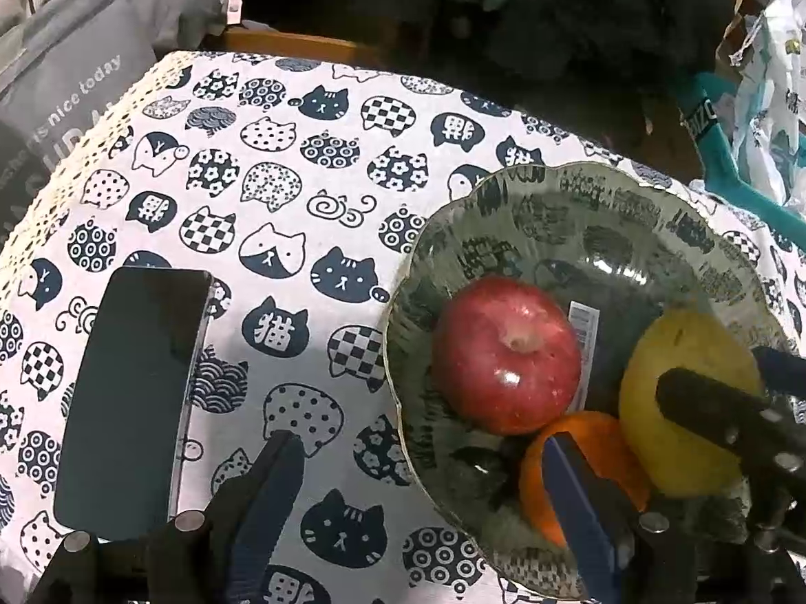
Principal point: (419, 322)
Taking the camera as the origin, where is the dark phone? Express it as x, y, z in inches along x right, y down, z forward.
[-6.0, 1.7, 7.1]
Where is the red apple located with respect to the camera? Answer as x, y, z in inches, with axes x right, y down, z forward.
[1.4, 0.4, 6.8]
